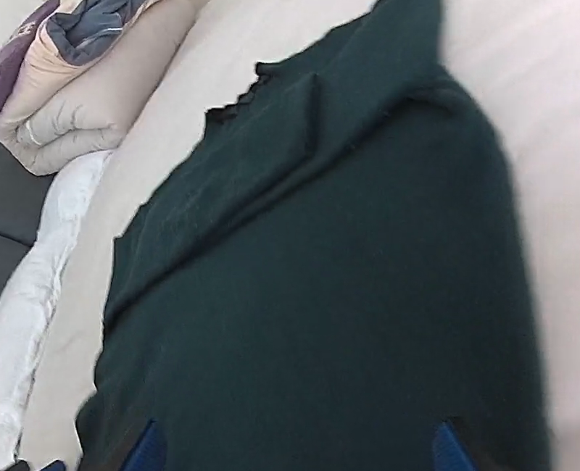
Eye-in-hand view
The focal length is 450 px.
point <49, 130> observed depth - 1.29m
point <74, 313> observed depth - 0.74m
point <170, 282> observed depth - 0.40m
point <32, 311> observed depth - 0.99m
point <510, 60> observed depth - 0.20m
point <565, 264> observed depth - 0.14m
